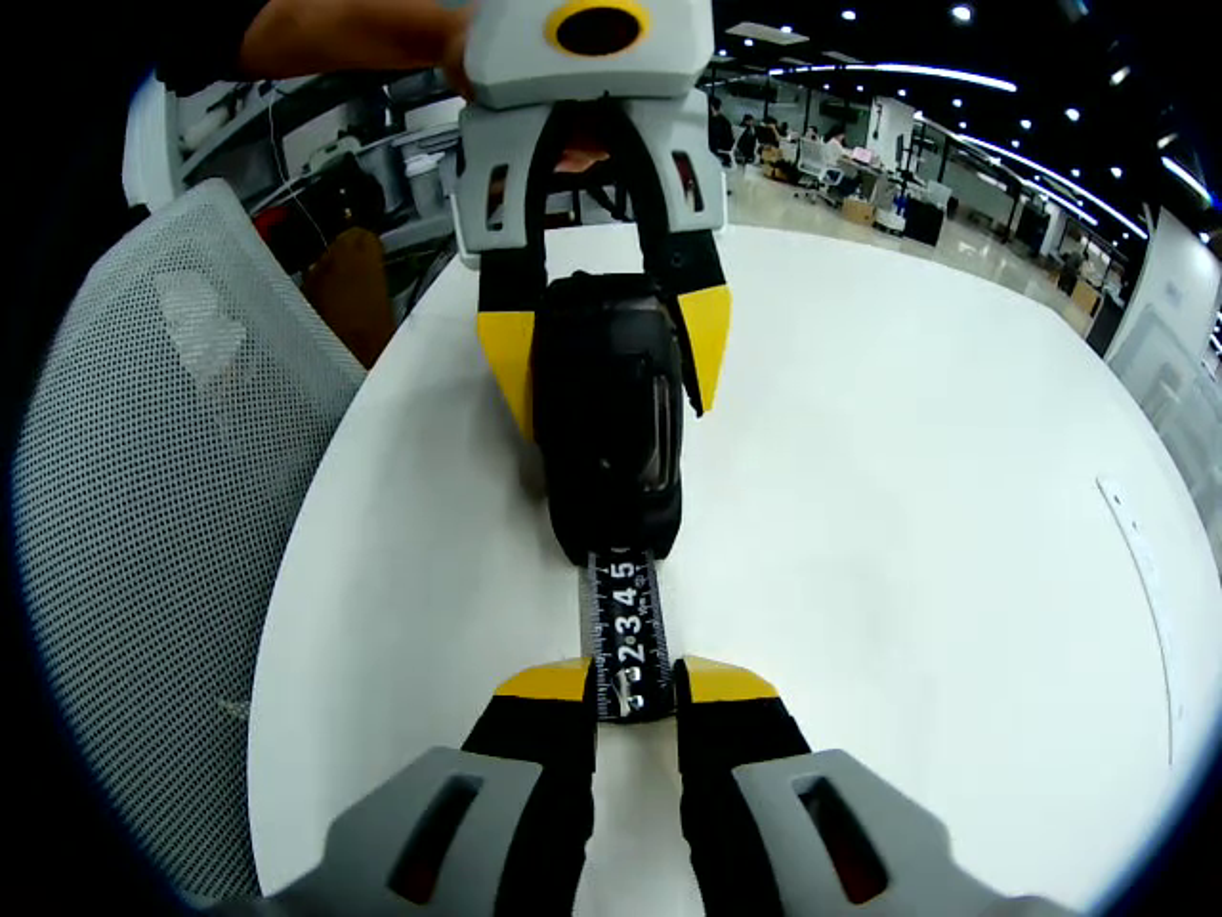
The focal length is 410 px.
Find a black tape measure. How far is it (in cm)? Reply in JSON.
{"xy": [625, 610], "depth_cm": 12.5}
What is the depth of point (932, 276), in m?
0.40
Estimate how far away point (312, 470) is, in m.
0.21
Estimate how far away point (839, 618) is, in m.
0.13
